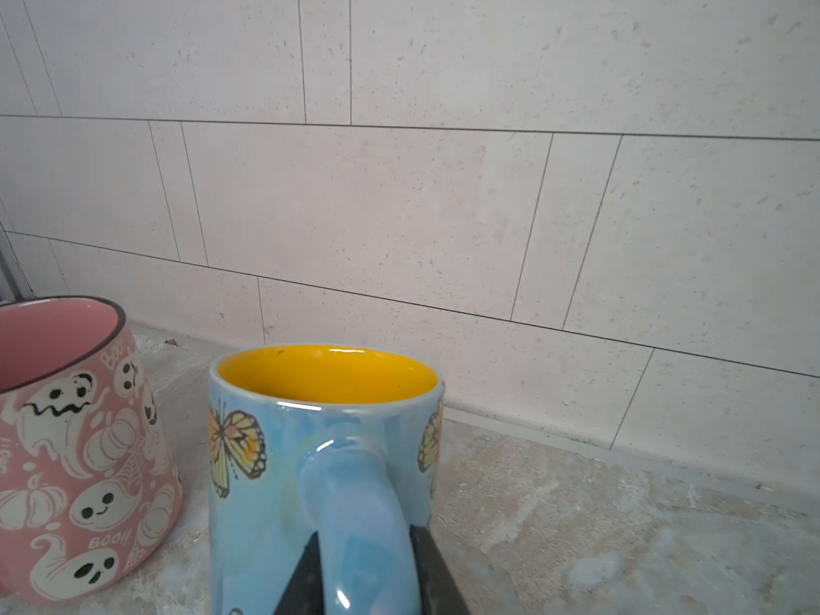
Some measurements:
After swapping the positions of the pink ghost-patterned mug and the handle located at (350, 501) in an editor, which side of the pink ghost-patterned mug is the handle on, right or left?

left

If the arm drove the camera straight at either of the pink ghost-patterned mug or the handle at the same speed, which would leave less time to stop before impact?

the handle

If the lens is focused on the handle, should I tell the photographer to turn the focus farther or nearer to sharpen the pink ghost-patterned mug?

farther

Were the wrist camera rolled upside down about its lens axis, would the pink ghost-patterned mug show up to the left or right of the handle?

right

